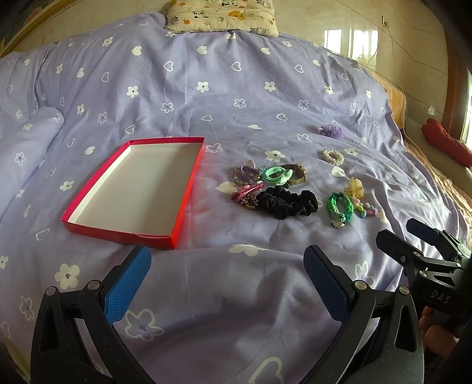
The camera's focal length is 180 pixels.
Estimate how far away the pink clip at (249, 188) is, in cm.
29.3
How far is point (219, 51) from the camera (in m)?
0.51
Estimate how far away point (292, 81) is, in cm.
54.7
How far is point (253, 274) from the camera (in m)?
0.15
